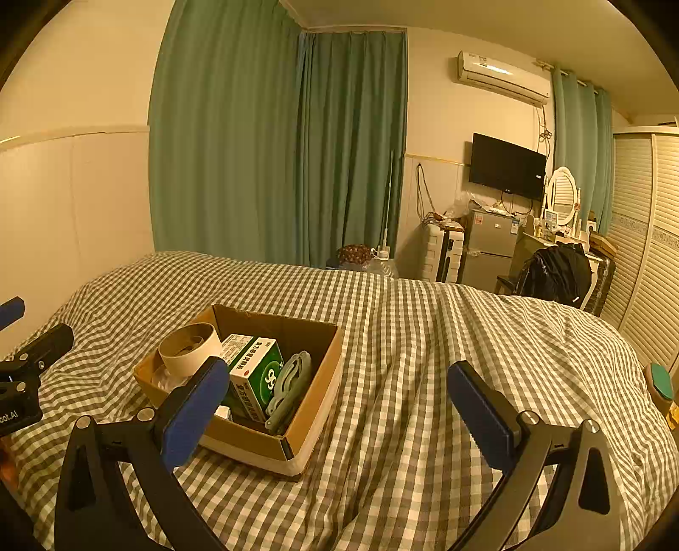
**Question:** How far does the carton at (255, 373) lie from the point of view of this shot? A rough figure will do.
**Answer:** 0.3 meters.

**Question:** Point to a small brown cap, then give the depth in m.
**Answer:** This image doesn't seem to have a small brown cap in it.

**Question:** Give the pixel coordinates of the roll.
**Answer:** (191, 352)

